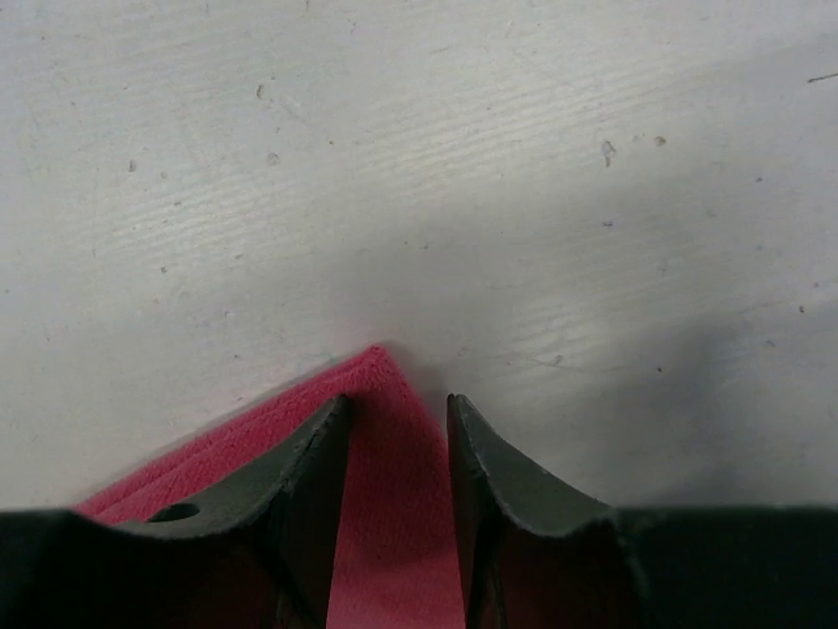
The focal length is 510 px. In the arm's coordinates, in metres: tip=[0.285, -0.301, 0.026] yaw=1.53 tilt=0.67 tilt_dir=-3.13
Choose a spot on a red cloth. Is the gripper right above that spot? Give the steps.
Red cloth: at (397, 577)
Going straight down, the gripper lands at: (401, 393)
Offset right in the picture: about -0.001 m
Offset up in the picture: about -0.063 m
Picture right, in the arm's axes = (cos(yaw), sin(yaw)) = (cos(1.53), sin(1.53)) = (0.041, 0.999)
Picture up, in the arm's axes = (-sin(yaw), cos(yaw)) = (-0.999, 0.041)
Move = offset right * picture right + offset up * picture up = -0.001 * (0.041, 0.999) + (-0.063) * (-0.999, 0.041) = (0.063, -0.004) m
Goal = tip + move = (0.285, -0.301) + (0.063, -0.004) = (0.348, -0.305) m
Distance to move = sqrt(0.063^2 + (-0.004)^2) = 0.063 m
Lined up (within 0.02 m)? 0.063 >= 0.02, so no
